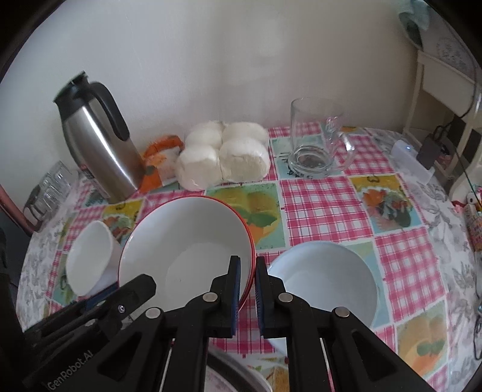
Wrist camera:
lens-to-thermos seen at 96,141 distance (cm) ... 22.3
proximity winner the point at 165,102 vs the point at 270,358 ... point at 270,358
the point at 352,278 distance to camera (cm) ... 14.7
